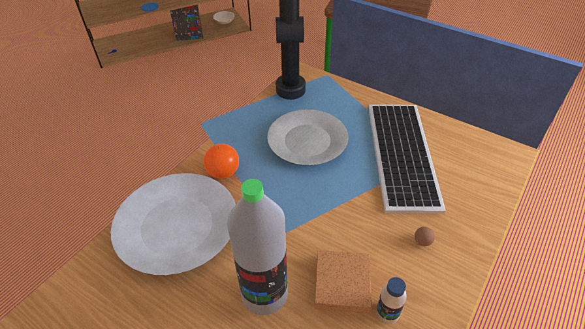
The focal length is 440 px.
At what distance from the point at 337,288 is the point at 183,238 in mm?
336

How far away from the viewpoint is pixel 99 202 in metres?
1.810

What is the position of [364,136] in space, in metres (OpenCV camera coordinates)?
(0.185, -0.073, 1.135)

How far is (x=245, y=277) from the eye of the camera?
72.2 centimetres

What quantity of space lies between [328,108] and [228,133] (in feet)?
0.928

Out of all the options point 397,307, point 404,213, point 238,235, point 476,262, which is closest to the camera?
point 238,235

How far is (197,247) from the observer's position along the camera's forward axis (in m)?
0.907

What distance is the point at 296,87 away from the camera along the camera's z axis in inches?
48.08

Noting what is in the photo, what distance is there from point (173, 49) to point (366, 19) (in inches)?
59.42

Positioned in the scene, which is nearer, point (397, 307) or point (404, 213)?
point (397, 307)

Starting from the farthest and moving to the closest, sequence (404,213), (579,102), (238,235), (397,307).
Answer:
(579,102) → (404,213) → (397,307) → (238,235)

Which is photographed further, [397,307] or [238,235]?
[397,307]

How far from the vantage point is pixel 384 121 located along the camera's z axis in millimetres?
1149

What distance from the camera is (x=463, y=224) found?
943 millimetres

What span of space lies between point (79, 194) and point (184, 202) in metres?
1.068

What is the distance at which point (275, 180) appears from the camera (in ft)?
3.394

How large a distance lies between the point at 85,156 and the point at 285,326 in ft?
5.060

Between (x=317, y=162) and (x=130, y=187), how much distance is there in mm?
1105

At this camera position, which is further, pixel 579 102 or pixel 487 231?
pixel 579 102

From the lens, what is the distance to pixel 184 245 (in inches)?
35.87

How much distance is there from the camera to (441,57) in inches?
52.95

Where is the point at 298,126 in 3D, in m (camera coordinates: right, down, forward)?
(0.014, -0.098, 1.155)

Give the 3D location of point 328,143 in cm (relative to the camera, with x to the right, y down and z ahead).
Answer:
(9.1, -5.3, 111.2)
